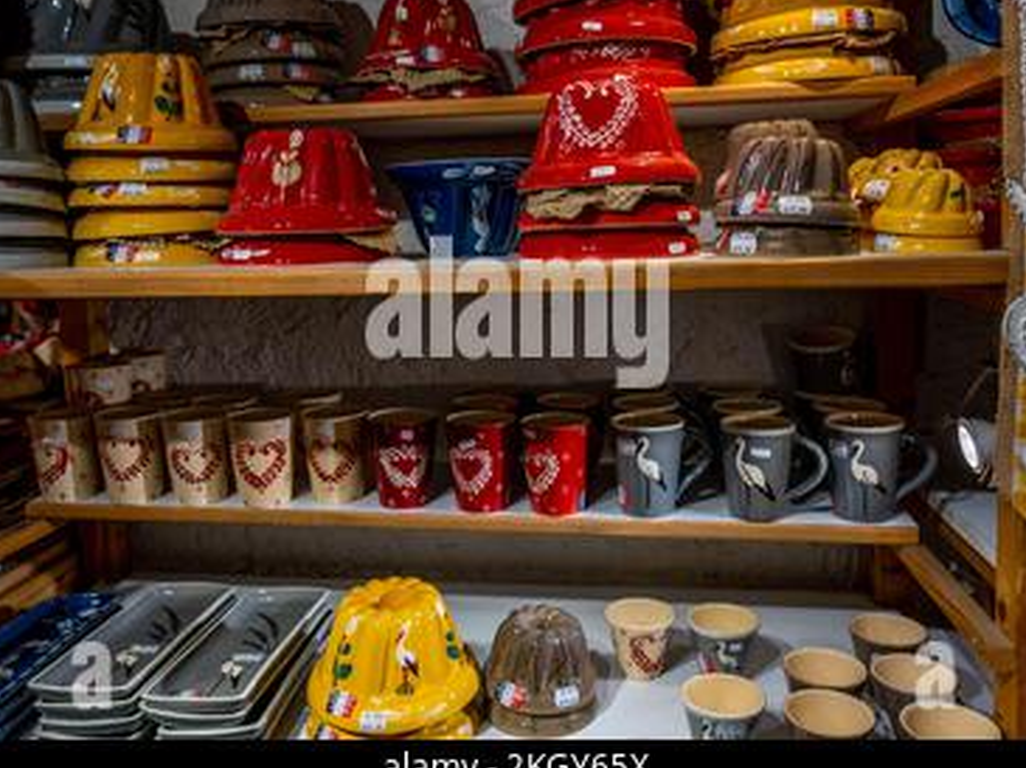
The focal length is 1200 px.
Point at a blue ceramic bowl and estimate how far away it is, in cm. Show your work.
Pixel: (462, 203)
Edges: (386, 173), (515, 218)
Apparent size = sqrt((515 - 386)^2 + (218 - 173)^2) = 137 px
Real size ≈ 13.4 cm
Depth = focal length * real size / apparent size = 1200 * 13.4 / 137 = 117.4 cm
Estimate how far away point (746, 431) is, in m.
1.100
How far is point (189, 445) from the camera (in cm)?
118.7
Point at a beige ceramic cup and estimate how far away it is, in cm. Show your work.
Pixel: (945, 724)
Edges: (900, 721), (999, 730)
Apparent size = sqrt((999 - 900)^2 + (730 - 721)^2) = 99 px
Real size ≈ 8.3 cm
Depth = focal length * real size / apparent size = 1200 * 8.3 / 99 = 100.6 cm
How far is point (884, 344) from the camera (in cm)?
129.0
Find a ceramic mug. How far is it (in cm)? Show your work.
Pixel: (872, 465)
Edges: (869, 414), (875, 521)
Apparent size = sqrt((875 - 869)^2 + (521 - 414)^2) = 107 px
Real size ≈ 9.7 cm
Depth = focal length * real size / apparent size = 1200 * 9.7 / 107 = 108.8 cm
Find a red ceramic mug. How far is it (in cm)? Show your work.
Pixel: (482, 459)
Edges: (479, 412), (484, 510)
Apparent size = sqrt((484 - 479)^2 + (510 - 412)^2) = 98 px
Real size ≈ 9.4 cm
Depth = focal length * real size / apparent size = 1200 * 9.4 / 98 = 115.1 cm
